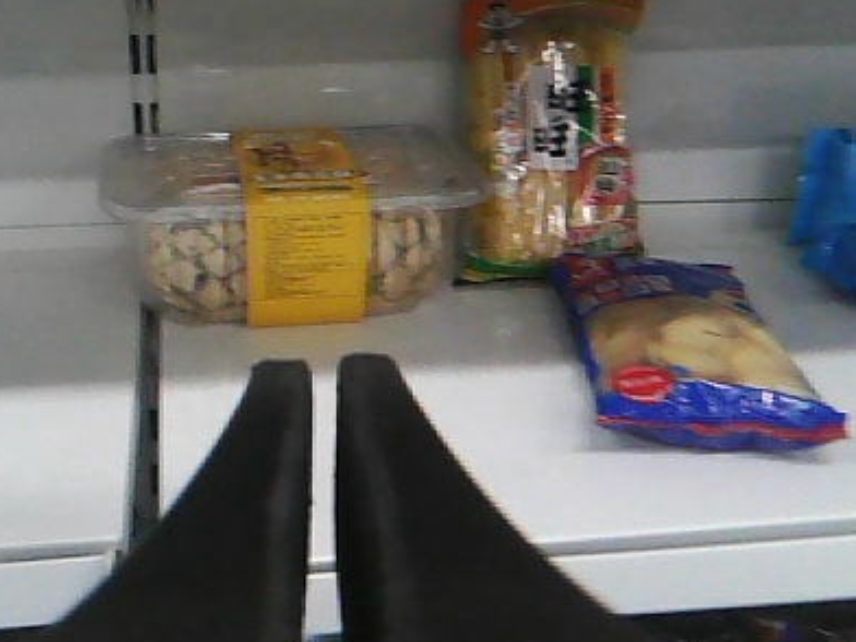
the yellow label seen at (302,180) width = 72 mm
